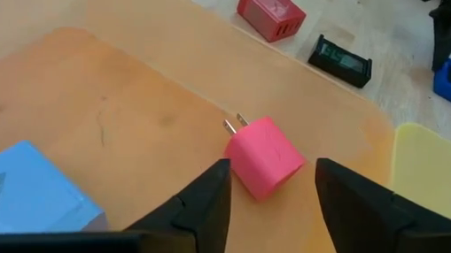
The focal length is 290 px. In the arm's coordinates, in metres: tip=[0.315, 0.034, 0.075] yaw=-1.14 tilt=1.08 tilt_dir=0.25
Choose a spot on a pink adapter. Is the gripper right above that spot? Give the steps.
Pink adapter: pixel (262, 157)
Going straight down, the gripper lands at: (219, 234)
Offset right in the picture ~ 0.015 m
Offset up in the picture ~ 0.036 m
Picture right, in the arm's axes = (cos(yaw), sin(yaw)) = (cos(-1.14), sin(-1.14)) = (0.418, -0.909)
Picture up, in the arm's axes = (-sin(yaw), cos(yaw)) = (0.909, 0.418)
Move = offset right * picture right + offset up * picture up = 0.015 * (0.418, -0.909) + 0.036 * (0.909, 0.418) = (0.039, 0.001) m
New position = tip + move = (0.315, 0.034) + (0.039, 0.001) = (0.354, 0.035) m
Distance to move = sqrt(0.039**2 + 0.001**2) = 0.039 m
Lined up (within 0.02 m)? 0.039 >= 0.02, so no
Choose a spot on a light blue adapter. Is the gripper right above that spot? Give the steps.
Light blue adapter: pixel (21, 190)
Going straight down, the gripper lands at: (219, 234)
Offset right in the picture ~ -0.098 m
Offset up in the picture ~ 0.001 m
Picture right, in the arm's axes = (cos(yaw), sin(yaw)) = (cos(-1.14), sin(-1.14)) = (0.418, -0.909)
Picture up, in the arm's axes = (-sin(yaw), cos(yaw)) = (0.909, 0.418)
Move = offset right * picture right + offset up * picture up = -0.098 * (0.418, -0.909) + 0.001 * (0.909, 0.418) = (-0.040, 0.090) m
New position = tip + move = (0.315, 0.034) + (-0.040, 0.090) = (0.275, 0.124) m
Distance to move = sqrt((-0.040)**2 + 0.090**2) = 0.098 m
Lined up (within 0.02 m)? 0.098 >= 0.02, so no
